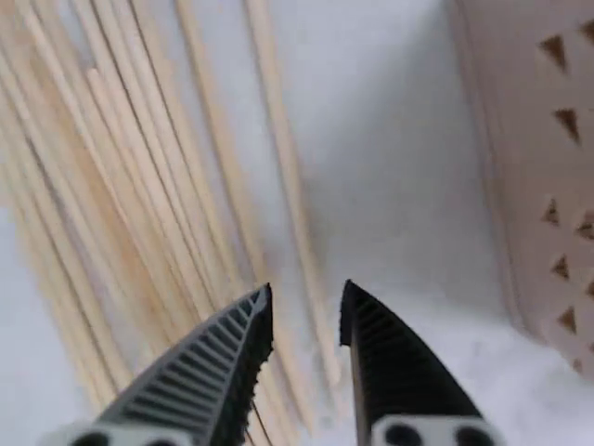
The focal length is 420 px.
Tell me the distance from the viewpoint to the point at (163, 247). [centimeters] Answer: 15.9cm or so.
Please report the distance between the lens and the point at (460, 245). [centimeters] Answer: It's about 15.3cm away.
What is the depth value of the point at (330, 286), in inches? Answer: 6.3in.
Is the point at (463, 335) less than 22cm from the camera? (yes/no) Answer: yes
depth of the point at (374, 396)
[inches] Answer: About 3.5in.
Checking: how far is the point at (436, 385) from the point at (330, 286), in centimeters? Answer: 7.4cm
